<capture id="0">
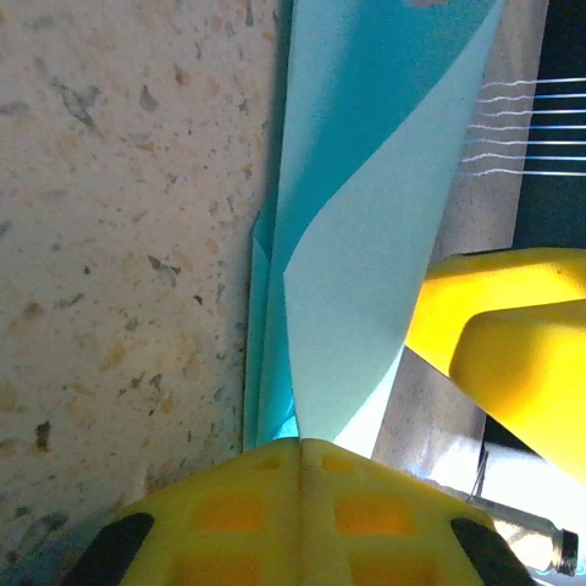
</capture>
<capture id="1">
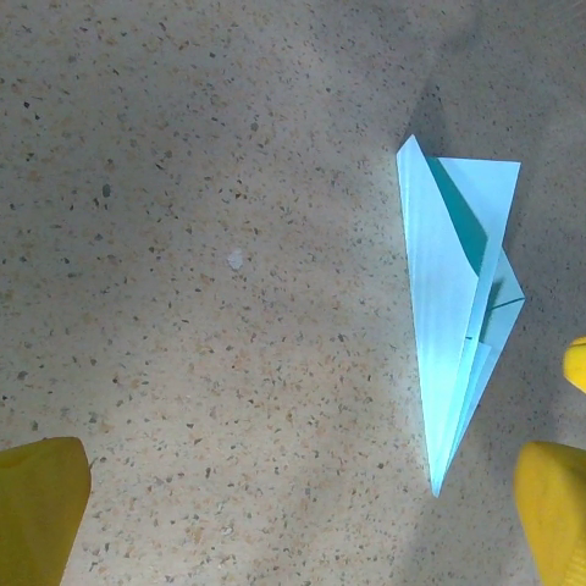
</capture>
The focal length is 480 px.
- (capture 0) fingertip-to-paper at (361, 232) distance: 5 cm.
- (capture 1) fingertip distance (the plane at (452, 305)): 19 cm.
